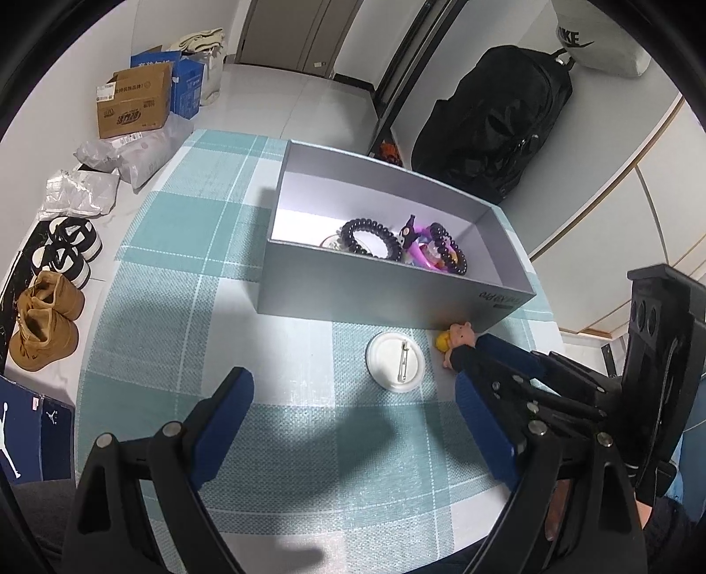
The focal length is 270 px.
Guess how far the white pin badge located at [396, 361] is from the lens. In cm, please. No need to be exact.
17 cm
Find the difference in distance from the camera, the point at [237, 112] versus the point at [392, 360]. In cm, please. No need to be exact.
86 cm
Let me know how far beyond the point at [312, 418] the point at [263, 224] sits along the viewing direction. In cm, please. No need to be exact.
5 cm
What's nearer the camera in this picture, the point at [200, 142] or the point at [406, 377]?
the point at [406, 377]
Depth to the point at [440, 470], please. In cm, please. No need to be exact.
14 cm
How far is the point at [406, 377] from the point at [237, 112] (cm)? No need to be exact.
145 cm
What distance is there between the point at [312, 418] and the white pin badge located at [396, 361] (cm)? No need to be exact.
6 cm
Between the point at [440, 470] and the point at [392, 360], how far is it (cm)? No need to be exact.
8 cm
